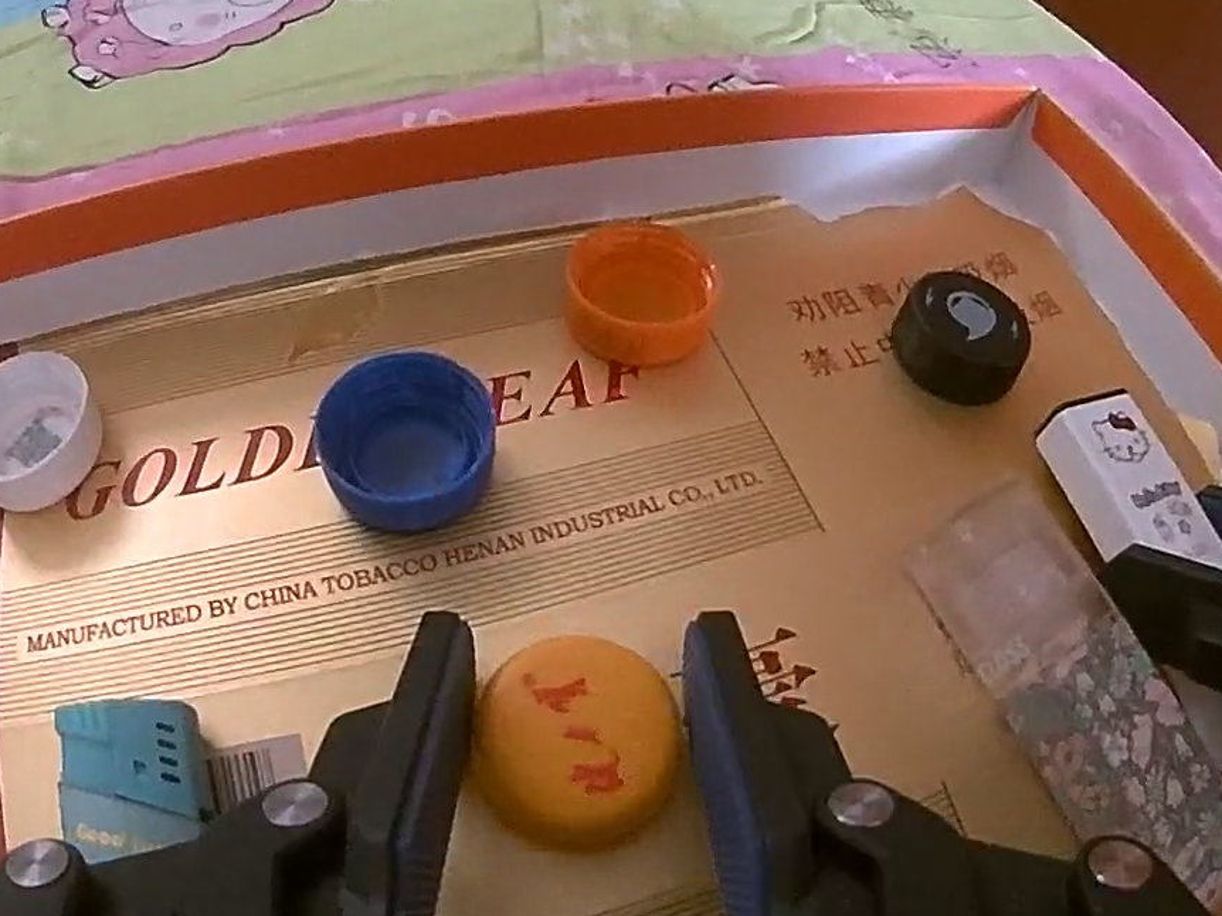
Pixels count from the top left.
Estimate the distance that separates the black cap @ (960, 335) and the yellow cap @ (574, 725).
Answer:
Roughly 111 mm.
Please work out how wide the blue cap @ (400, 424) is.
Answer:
Roughly 29 mm.
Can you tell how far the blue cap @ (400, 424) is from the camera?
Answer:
Roughly 146 mm.
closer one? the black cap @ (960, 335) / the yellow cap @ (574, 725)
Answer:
The yellow cap.
